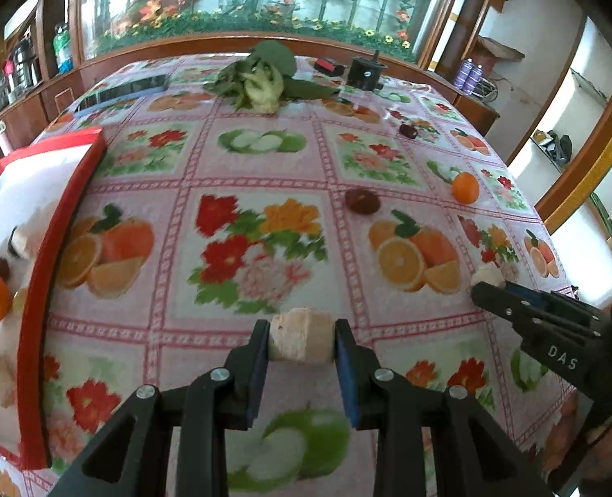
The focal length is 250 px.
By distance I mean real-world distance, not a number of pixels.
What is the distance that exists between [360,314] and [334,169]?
0.446 feet

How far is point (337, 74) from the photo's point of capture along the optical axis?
41.4cm

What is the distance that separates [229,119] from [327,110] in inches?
5.15

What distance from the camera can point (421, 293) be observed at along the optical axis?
0.166 m

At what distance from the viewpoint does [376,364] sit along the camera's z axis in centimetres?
8.0

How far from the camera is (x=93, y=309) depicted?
0.111 m

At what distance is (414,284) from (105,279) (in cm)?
21.3

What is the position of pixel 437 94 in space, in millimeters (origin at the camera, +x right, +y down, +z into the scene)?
(328, -387, 478)

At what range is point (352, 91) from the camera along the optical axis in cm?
38.0

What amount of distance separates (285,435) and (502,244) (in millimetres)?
287

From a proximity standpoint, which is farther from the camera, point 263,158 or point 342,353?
point 263,158

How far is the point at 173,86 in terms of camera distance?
29.7 cm

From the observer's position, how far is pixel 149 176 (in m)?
0.179

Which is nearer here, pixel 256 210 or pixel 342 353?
pixel 342 353

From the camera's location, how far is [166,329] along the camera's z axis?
4.67 inches

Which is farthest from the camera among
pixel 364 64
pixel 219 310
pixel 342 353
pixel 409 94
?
pixel 409 94

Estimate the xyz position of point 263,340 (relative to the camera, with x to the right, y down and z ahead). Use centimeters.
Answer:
(-1.7, 3.7, 9.6)
